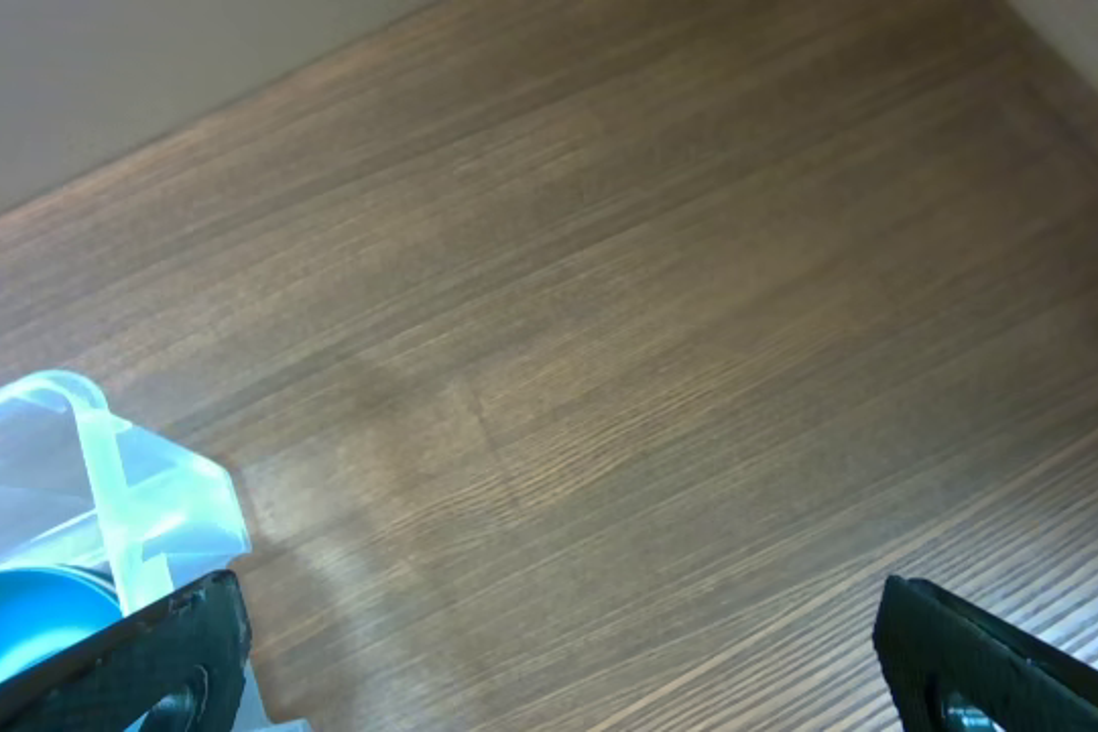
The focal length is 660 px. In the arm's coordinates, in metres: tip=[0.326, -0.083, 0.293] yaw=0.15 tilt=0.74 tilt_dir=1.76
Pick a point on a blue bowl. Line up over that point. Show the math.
Blue bowl: at (17, 613)
Spot straight below the gripper: (596, 582)
Offset right in the picture ≈ -0.314 m
Offset up in the picture ≈ -0.020 m
Picture right, in the arm's axes = (cos(yaw), sin(yaw)) = (cos(0.15), sin(0.15)) = (0.989, 0.149)
Picture up, in the arm's axes = (-sin(yaw), cos(yaw)) = (-0.149, 0.989)
Move = offset right × picture right + offset up × picture up = -0.314 × (0.989, 0.149) + (-0.020) × (-0.149, 0.989) = (-0.308, -0.067) m
New position = tip + move = (0.326, -0.083) + (-0.308, -0.067) = (0.018, -0.150) m
Length of the move = √((-0.308)² + (-0.067)²) = 0.315 m
Lined up to begin with (within 0.02 m)? 0.315 ≥ 0.02, so no
